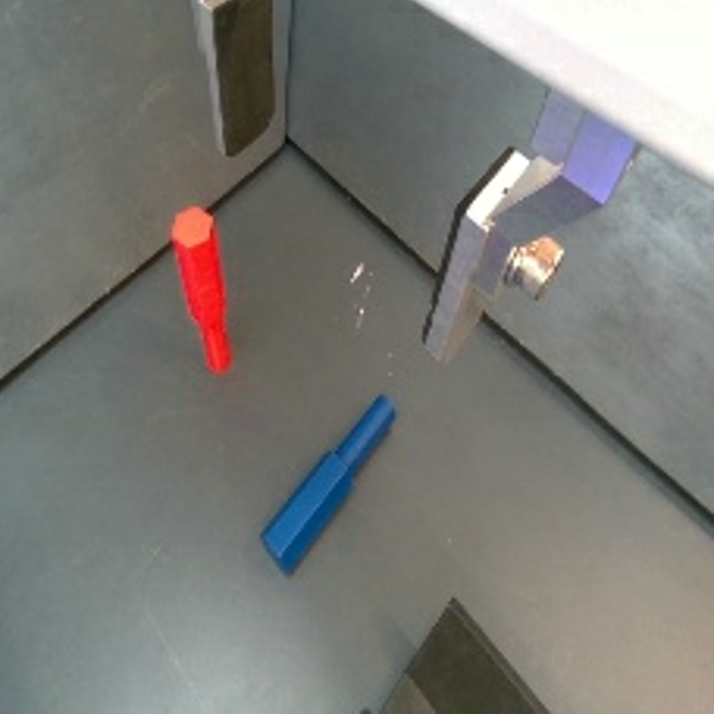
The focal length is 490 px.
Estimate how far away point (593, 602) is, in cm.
26.9
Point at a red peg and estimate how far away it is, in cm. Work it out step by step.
Position in the image: (205, 292)
Edge pixels: (188, 207), (224, 369)
Size in the image = √((224 - 188)² + (369 - 207)²) = 166 px
Real size ≈ 9.8 cm
Distance from the camera = focal length · real size / size in the image = 490 · 9.8 / 166 = 28.9 cm
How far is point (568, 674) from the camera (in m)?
0.254
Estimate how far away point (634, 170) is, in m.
0.302
